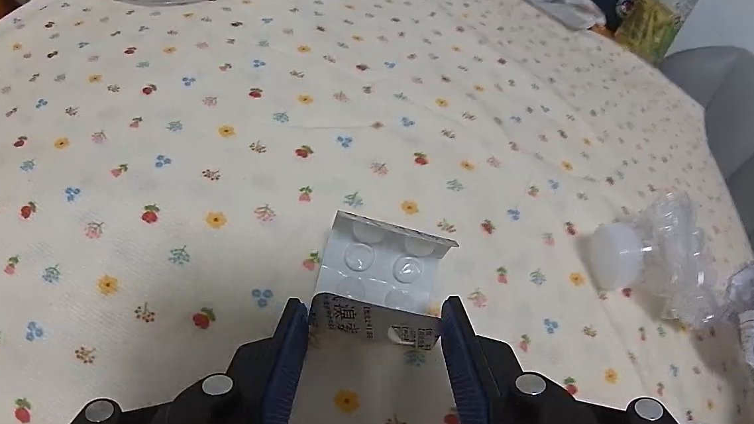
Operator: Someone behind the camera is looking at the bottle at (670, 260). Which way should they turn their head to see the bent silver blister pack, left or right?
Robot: left
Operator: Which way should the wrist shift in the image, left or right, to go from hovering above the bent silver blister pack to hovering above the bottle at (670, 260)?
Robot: right
